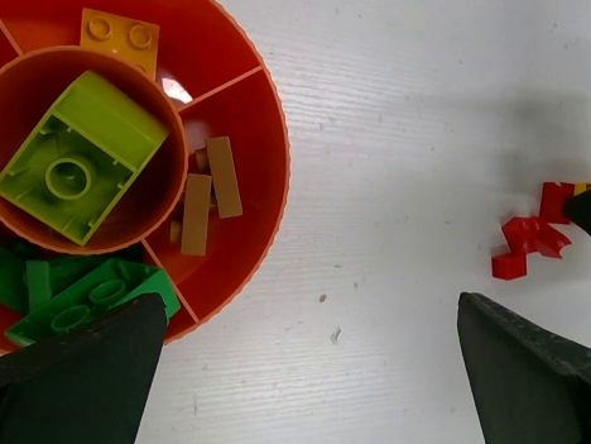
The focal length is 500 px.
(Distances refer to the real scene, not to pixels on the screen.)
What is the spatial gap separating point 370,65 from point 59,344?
26.5 cm

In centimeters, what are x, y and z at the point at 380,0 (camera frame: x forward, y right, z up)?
(31.6, 5.4, 14.0)

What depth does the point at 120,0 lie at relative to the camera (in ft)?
0.70

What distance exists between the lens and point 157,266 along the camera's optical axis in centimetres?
18.1

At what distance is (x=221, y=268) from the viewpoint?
0.690 feet

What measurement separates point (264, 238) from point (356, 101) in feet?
0.48

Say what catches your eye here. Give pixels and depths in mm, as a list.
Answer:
- orange bowl [278,142]: 206 mm
- lime brick [76,154]: 154 mm
- orange-yellow brick [119,39]: 214 mm

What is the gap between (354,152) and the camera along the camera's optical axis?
317 mm

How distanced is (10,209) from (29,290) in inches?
1.45

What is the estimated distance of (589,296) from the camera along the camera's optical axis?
1.318ft

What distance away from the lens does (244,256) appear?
8.20 inches

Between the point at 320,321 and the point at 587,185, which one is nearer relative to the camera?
the point at 320,321

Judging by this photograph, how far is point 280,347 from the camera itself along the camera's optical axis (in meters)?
0.31

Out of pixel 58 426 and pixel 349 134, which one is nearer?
pixel 58 426

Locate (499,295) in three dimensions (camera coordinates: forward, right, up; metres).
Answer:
(0.367, 0.157, -0.056)

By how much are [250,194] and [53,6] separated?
0.361 ft

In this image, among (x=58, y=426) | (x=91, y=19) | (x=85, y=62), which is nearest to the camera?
(x=58, y=426)

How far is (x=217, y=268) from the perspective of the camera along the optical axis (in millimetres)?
212
